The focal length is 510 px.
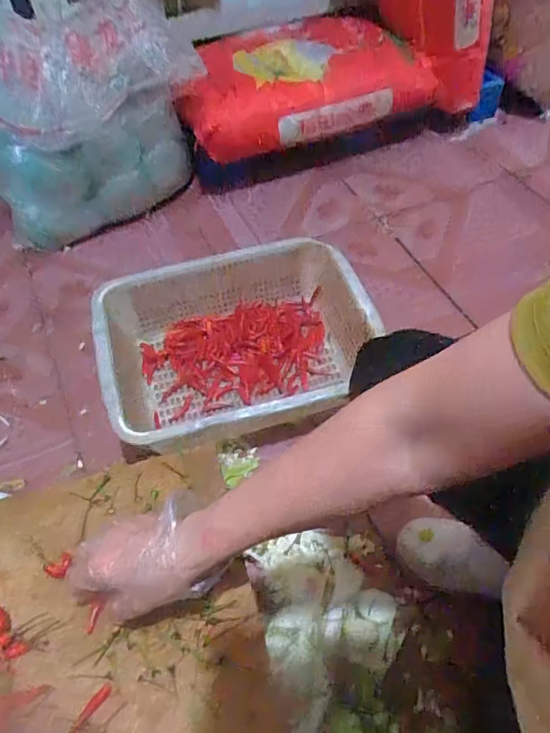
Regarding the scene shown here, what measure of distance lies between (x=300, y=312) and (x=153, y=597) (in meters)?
0.756

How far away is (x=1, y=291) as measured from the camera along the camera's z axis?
1168 millimetres

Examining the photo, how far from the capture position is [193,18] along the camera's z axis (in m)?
1.448

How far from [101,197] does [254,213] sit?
39.3 centimetres

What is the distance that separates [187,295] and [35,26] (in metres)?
0.565

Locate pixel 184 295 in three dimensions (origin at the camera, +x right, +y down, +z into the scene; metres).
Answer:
(-0.187, -0.144, 1.076)

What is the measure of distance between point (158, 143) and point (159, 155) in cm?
2.4

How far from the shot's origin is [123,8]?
1073 mm

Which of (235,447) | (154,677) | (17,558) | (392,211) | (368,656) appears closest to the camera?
(154,677)

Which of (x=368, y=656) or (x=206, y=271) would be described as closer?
(x=368, y=656)

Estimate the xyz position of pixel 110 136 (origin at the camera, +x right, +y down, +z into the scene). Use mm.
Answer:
(-347, -482, 1126)

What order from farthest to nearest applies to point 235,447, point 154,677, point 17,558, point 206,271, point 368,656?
point 206,271 > point 235,447 > point 368,656 > point 17,558 > point 154,677

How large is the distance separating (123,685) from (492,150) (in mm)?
1070

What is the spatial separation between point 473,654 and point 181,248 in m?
1.114

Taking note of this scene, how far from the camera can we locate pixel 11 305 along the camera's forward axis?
1164 millimetres

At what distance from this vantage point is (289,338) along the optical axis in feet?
3.476

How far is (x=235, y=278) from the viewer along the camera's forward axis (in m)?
1.096

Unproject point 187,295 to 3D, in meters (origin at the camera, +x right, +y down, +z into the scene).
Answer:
(-0.180, -0.145, 1.076)

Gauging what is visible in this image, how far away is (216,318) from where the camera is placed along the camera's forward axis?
42.69 inches

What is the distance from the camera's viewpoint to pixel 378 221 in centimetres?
120.1

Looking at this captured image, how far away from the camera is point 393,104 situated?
1.274 metres

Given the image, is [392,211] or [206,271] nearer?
[206,271]

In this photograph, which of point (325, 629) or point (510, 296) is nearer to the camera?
point (325, 629)
